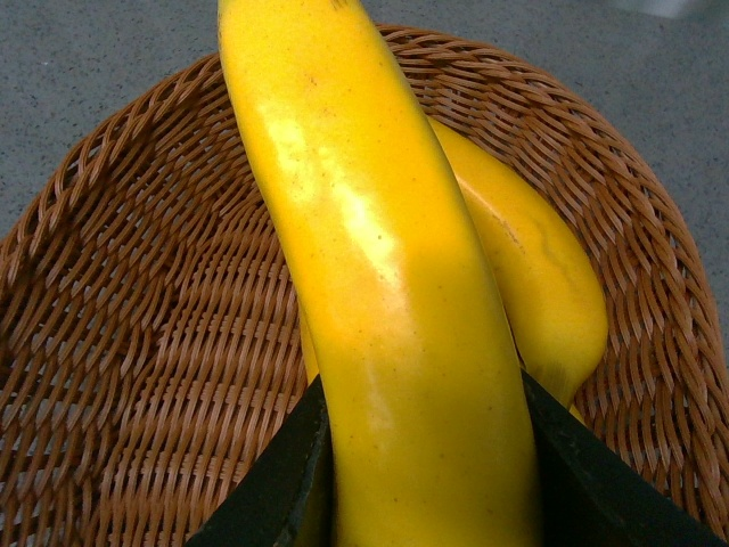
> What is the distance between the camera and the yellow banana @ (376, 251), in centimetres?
7.3 centimetres
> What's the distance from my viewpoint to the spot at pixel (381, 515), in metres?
0.070 metres
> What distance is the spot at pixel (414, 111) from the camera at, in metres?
0.083 metres
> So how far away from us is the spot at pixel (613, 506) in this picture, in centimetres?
6.3 centimetres
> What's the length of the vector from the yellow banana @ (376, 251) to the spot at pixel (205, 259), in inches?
6.5 inches
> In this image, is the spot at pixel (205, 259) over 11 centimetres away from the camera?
yes
